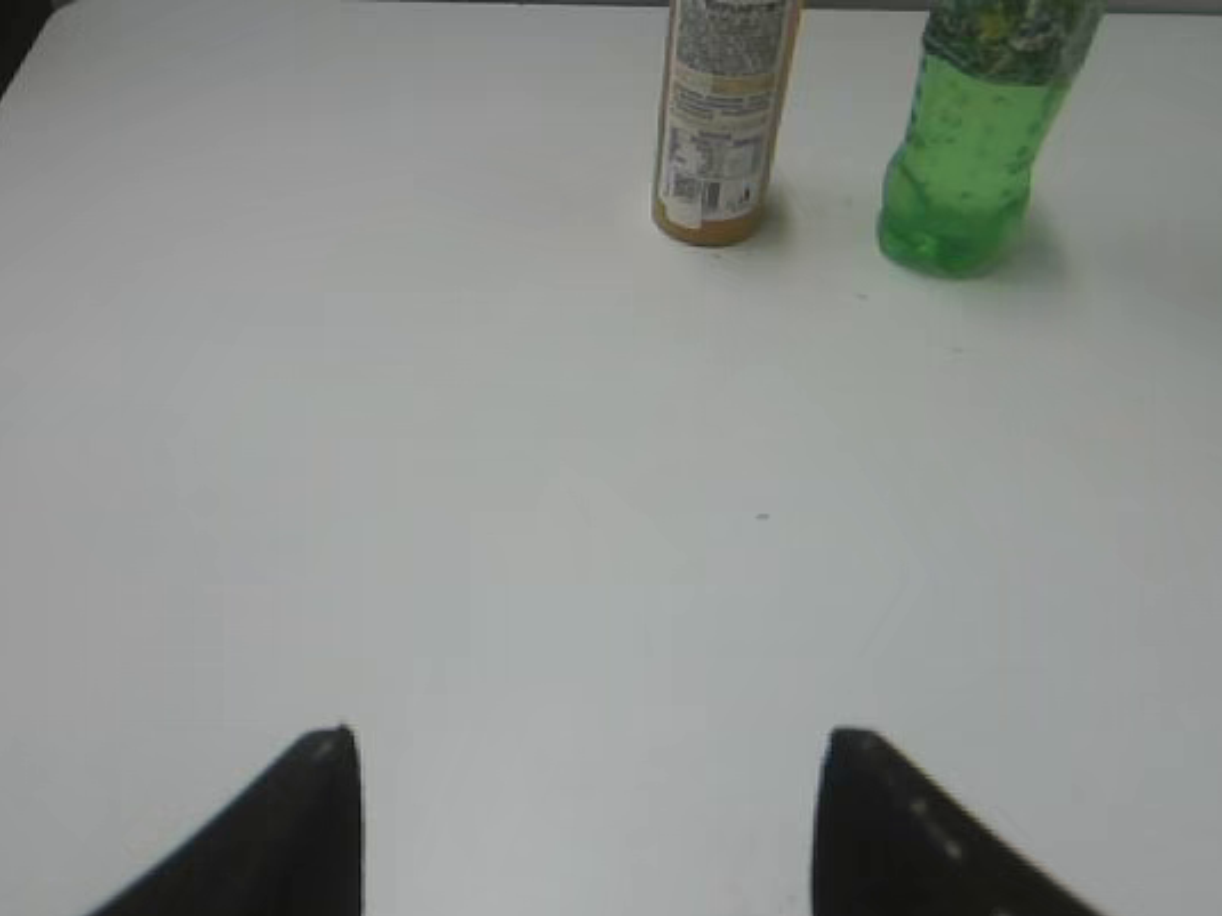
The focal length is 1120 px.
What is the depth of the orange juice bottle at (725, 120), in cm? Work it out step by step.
True span ≈ 5.1 cm
Edge pixels: (659, 112), (779, 127)
Span in pixels = √((779 - 659)² + (127 - 112)²) = 121 px
Distance from the camera = focal length · true span / span in pixels = 1120 · 5.1 / 121 = 47.2 cm
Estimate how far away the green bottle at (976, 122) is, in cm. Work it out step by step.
True span ≈ 5.5 cm
Edge pixels: (912, 96), (1039, 148)
Span in pixels = √((1039 - 912)² + (148 - 96)²) = 137 px
Distance from the camera = focal length · true span / span in pixels = 1120 · 5.5 / 137 = 45.0 cm
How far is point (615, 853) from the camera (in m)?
0.343
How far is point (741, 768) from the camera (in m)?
0.360
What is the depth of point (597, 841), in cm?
34.5
